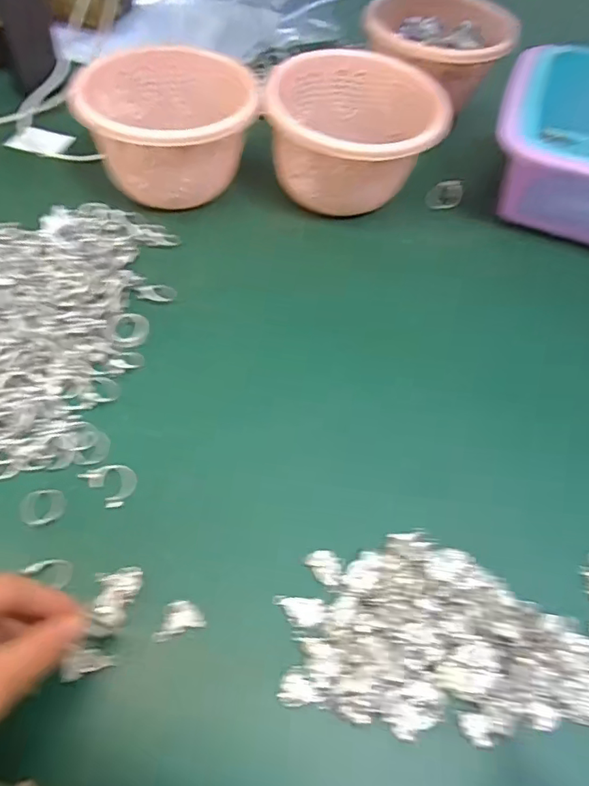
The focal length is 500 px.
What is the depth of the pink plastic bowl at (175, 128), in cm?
45.1
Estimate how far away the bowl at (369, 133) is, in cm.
45.9
